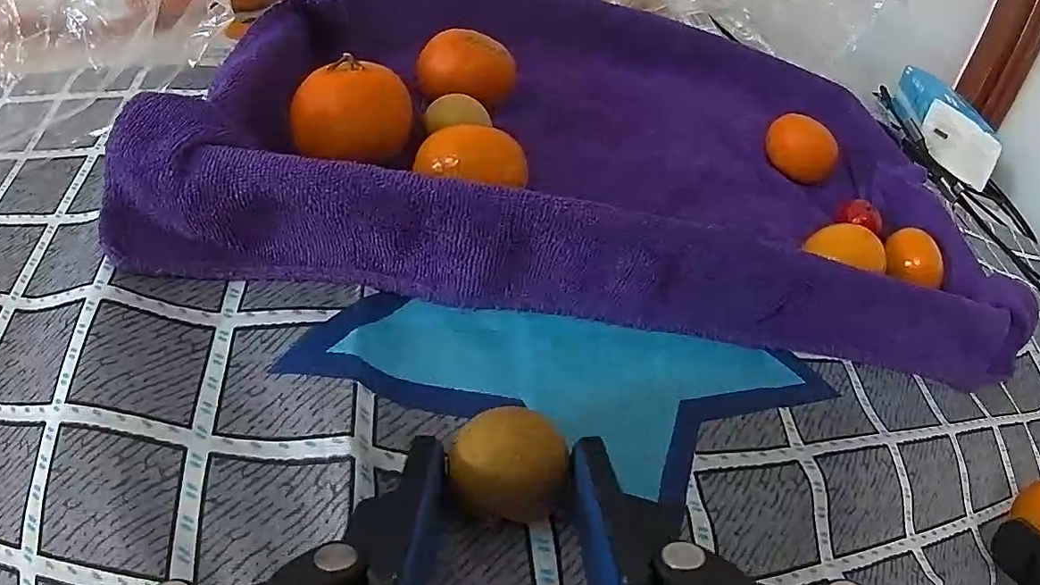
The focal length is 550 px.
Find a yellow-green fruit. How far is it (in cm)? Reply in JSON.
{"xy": [507, 462], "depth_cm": 11.0}
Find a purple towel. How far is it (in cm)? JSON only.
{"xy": [605, 238], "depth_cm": 14.4}
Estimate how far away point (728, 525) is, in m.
0.129
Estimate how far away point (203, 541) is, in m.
0.099
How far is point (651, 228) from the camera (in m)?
0.145
